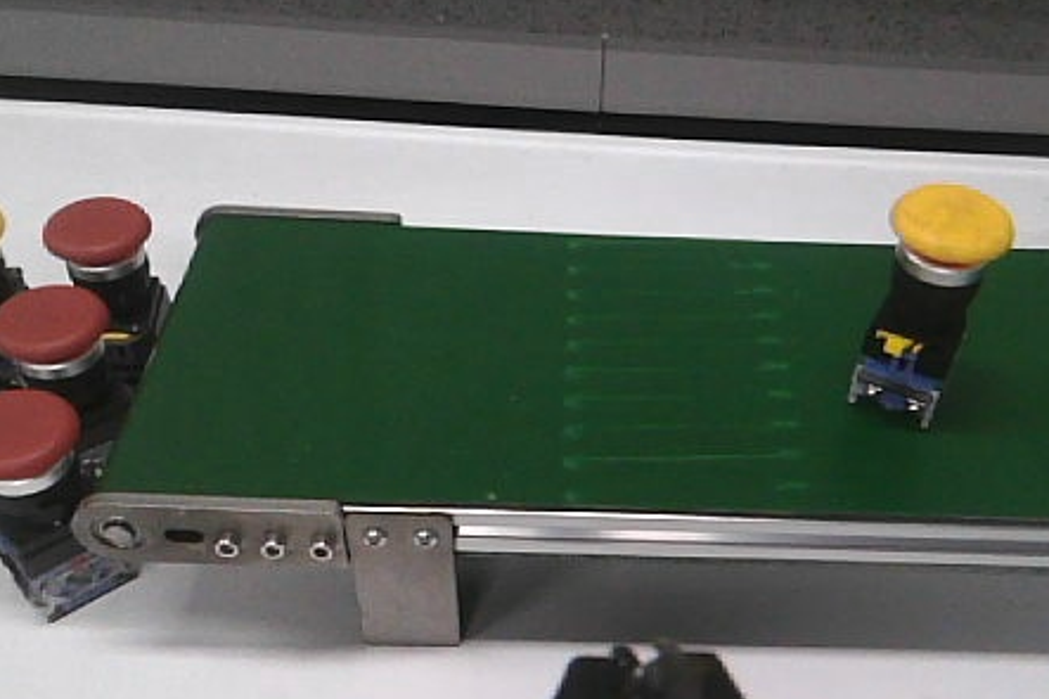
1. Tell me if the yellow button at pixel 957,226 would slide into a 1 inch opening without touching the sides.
no
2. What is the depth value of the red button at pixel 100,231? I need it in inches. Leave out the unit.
17
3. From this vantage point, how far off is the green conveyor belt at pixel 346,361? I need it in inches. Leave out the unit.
16
